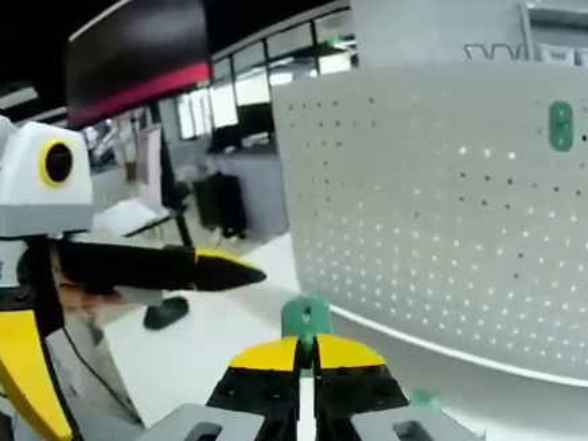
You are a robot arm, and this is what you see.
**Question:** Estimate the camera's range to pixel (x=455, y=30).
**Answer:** 184.3 centimeters

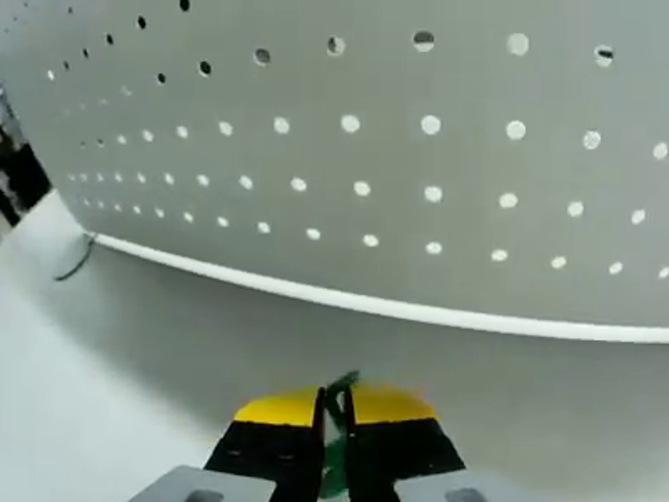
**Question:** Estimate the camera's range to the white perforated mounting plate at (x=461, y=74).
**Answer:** 8.2 centimeters

